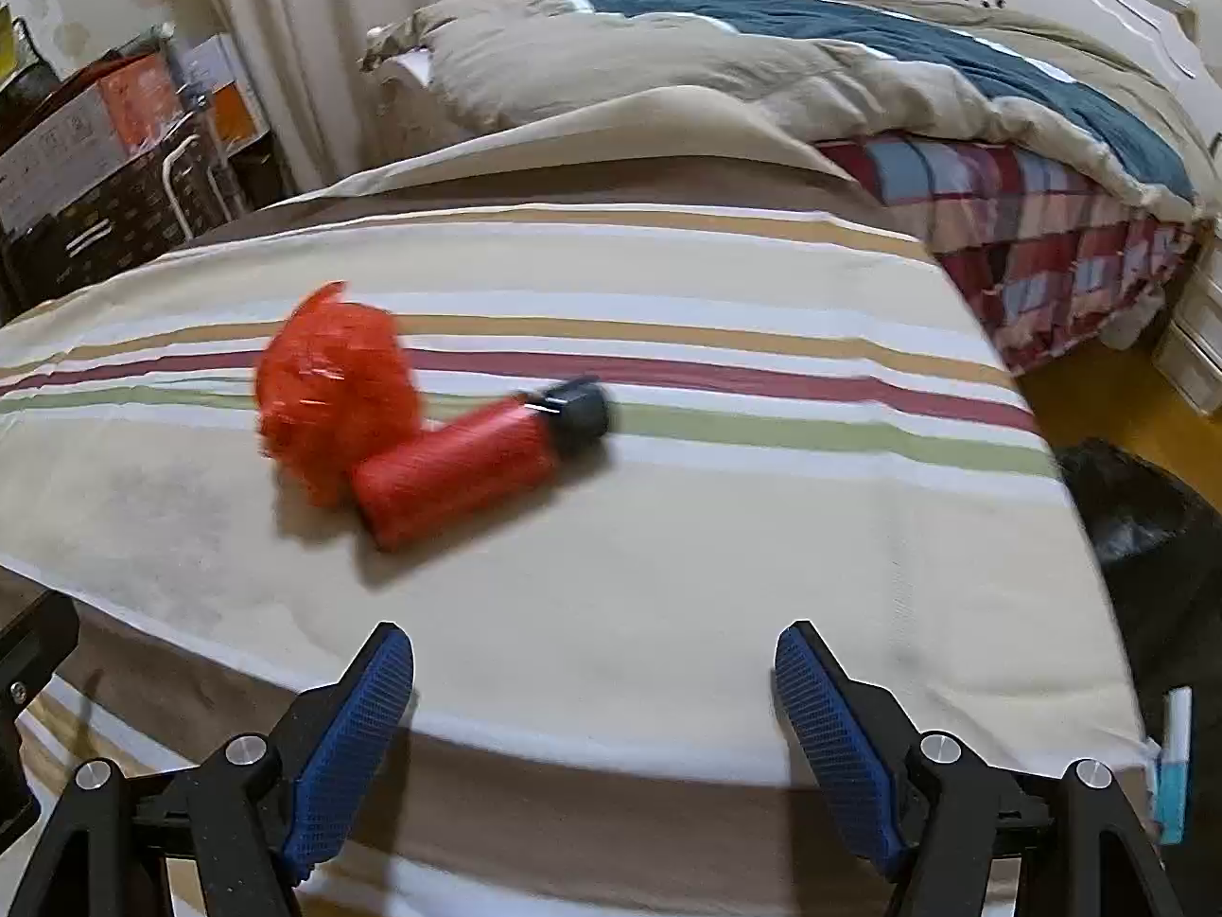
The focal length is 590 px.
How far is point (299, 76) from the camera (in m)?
1.26
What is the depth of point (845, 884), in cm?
8.5
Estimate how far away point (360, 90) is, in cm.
139.7
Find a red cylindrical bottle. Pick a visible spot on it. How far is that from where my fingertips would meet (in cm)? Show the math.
Where the fingertips would meet: at (601, 643), depth ≈ 12.9 cm
Red cylindrical bottle: at (454, 473), depth ≈ 13.7 cm
Forward = object depth - fingertip depth = 13.7 - 12.9 = 0.8 cm
Right of the fingertips ≈ -3.5 cm
Down from the fingertips ≈ -3.9 cm
Distance = √(forward² + right² + down²) = √(0.8² + (-3.5)² + (-3.9)²) = 5.3 cm
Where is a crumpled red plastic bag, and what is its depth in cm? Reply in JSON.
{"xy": [334, 386], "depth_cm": 13.6}
